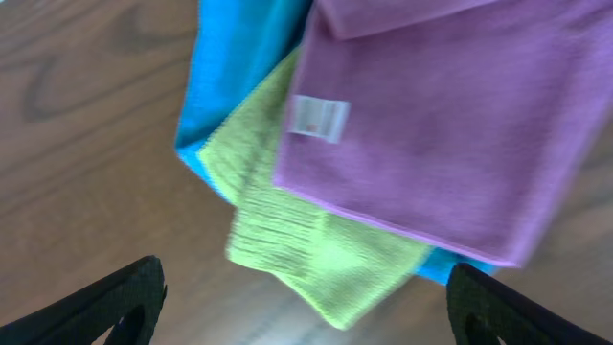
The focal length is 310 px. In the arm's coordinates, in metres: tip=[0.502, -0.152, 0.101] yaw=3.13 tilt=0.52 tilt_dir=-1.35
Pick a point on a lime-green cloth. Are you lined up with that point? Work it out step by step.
Lime-green cloth: pixel (343, 262)
Going straight down, the gripper lands at: (323, 243)
Offset right in the picture ≈ 0.011 m
Offset up in the picture ≈ -0.011 m
Picture right, in the arm's axes = (cos(yaw), sin(yaw)) = (cos(3.13), sin(3.13)) = (-1.000, 0.012)
Picture up, in the arm's axes = (-sin(yaw), cos(yaw)) = (-0.012, -1.000)
Move = offset right × picture right + offset up × picture up = 0.011 × (-1.000, 0.012) + (-0.011) × (-0.012, -1.000) = (-0.011, 0.011) m
New position = tip + move = (0.502, -0.152) + (-0.011, 0.011) = (0.491, -0.141) m
Length of the move = √((-0.011)² + 0.011²) = 0.016 m
Lined up (within 0.02 m)? 0.016 < 0.02, so yes
